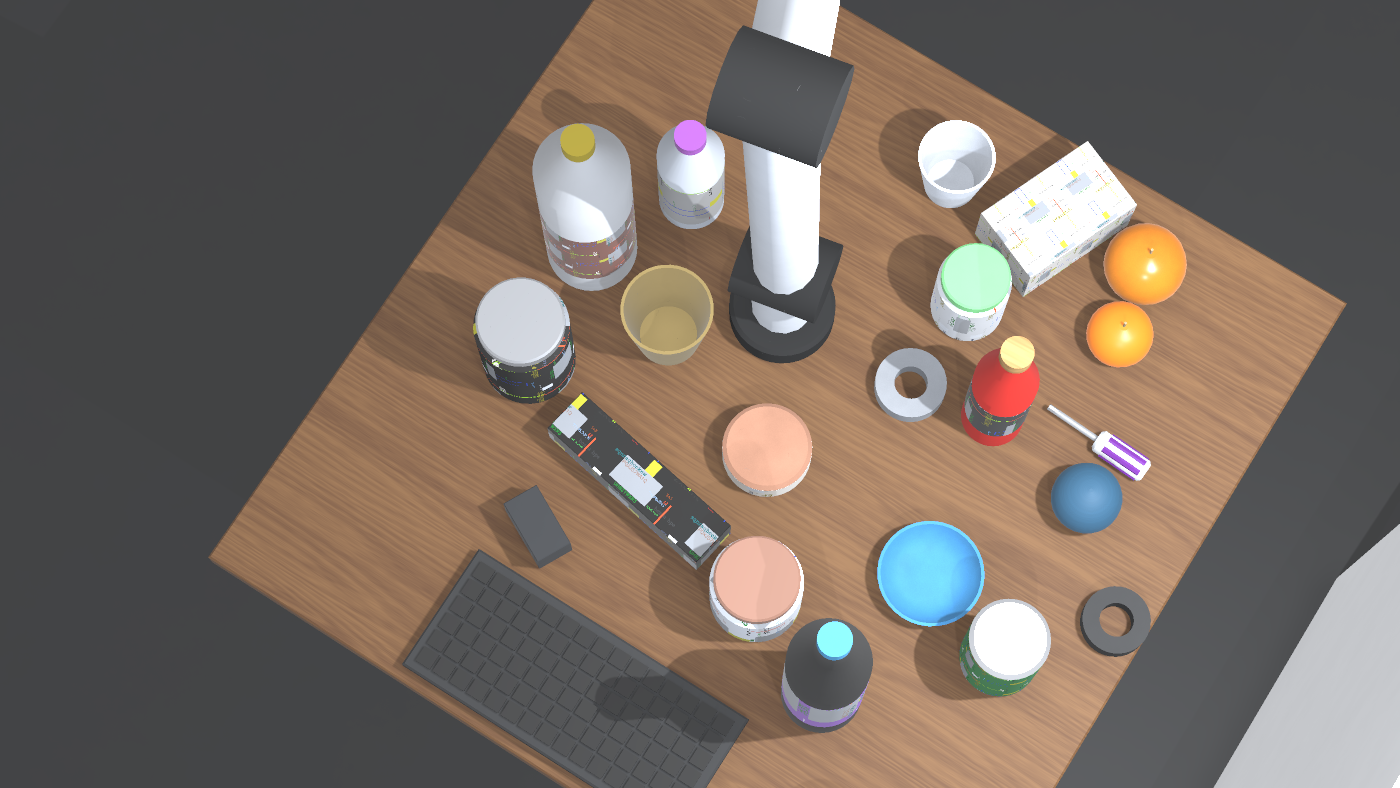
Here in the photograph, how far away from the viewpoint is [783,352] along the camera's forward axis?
8.793 ft

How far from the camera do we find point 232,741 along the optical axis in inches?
138.79

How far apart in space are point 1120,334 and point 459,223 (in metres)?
0.648

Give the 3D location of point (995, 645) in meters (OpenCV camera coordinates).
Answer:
(0.266, 0.226, 2.532)

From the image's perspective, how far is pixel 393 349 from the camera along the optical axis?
2717 millimetres

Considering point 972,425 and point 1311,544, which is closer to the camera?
point 972,425

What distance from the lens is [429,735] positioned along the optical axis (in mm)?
3526

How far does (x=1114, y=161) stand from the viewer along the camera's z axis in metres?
3.712

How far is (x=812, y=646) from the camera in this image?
2407 mm

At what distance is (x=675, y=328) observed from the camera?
8.915 ft

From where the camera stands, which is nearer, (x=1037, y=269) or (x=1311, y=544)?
(x=1037, y=269)

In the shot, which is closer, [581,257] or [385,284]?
[581,257]

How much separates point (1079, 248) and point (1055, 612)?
348 millimetres

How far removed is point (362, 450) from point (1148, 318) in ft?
2.493

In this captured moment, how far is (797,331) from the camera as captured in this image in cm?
268.4

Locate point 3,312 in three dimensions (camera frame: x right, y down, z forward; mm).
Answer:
(-907, -106, 3666)

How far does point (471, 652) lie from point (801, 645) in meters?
0.360
